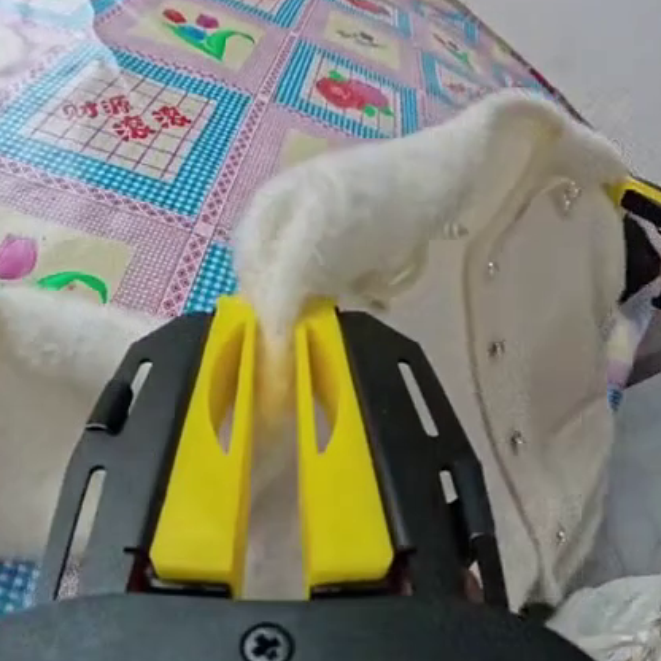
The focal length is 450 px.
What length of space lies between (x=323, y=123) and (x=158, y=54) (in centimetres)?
21.9

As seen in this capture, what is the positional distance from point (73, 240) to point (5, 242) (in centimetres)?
5.4

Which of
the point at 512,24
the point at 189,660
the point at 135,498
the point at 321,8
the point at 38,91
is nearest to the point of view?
the point at 189,660

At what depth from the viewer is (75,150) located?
334 mm

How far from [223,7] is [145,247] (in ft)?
1.593

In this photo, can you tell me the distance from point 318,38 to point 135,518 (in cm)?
75.6

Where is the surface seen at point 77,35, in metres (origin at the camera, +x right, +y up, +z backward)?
(-0.291, 0.344, -0.396)

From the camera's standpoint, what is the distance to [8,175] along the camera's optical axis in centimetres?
29.4

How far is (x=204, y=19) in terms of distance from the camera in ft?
1.693

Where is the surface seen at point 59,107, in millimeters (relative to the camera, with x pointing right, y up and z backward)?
(-257, 213, -344)

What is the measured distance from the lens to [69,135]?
0.337m

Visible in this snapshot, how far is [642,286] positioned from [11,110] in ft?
3.165

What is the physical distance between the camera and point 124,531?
0.064 metres

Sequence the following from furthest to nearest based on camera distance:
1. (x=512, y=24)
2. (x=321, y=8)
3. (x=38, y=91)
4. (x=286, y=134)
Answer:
(x=512, y=24) → (x=321, y=8) → (x=286, y=134) → (x=38, y=91)

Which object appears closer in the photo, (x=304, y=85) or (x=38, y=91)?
(x=38, y=91)

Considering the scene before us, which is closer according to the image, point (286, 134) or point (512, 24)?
point (286, 134)

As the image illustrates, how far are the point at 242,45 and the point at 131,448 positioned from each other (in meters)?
0.613

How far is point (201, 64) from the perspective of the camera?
0.463 m

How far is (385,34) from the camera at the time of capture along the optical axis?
2.512 ft

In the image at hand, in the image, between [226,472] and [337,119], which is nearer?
[226,472]

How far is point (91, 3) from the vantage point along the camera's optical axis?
0.434 meters

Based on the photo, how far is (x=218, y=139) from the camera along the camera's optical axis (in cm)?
41.9

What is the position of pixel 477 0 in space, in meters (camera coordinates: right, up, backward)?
(0.452, 0.942, -1.048)
